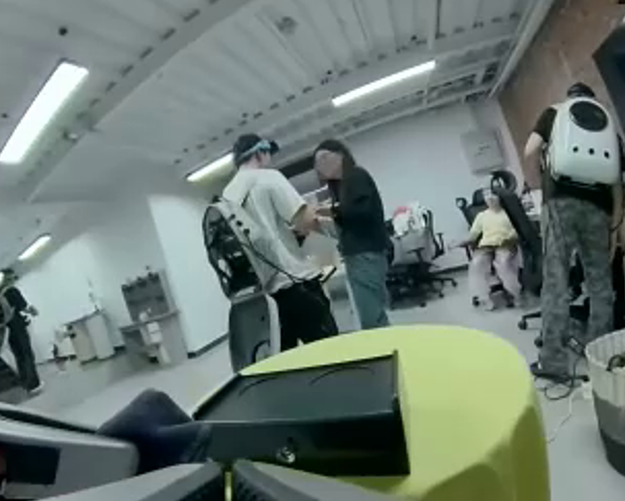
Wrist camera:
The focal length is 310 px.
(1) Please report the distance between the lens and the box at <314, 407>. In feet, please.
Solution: Approximately 1.0 feet.
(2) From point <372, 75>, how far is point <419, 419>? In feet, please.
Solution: Approximately 14.1 feet.
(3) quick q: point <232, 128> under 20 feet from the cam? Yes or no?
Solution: Yes.
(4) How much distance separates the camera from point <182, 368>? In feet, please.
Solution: Approximately 11.5 feet.
